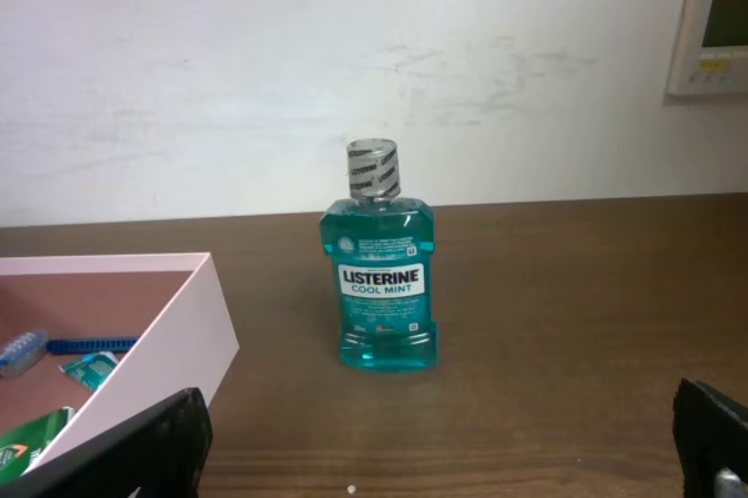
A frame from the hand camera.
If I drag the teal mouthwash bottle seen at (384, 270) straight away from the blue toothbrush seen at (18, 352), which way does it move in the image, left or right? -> Right
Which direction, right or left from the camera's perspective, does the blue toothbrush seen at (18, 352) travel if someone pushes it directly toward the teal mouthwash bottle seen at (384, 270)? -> Right
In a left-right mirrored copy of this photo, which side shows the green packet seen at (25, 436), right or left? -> Right
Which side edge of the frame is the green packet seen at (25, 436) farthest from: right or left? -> Right
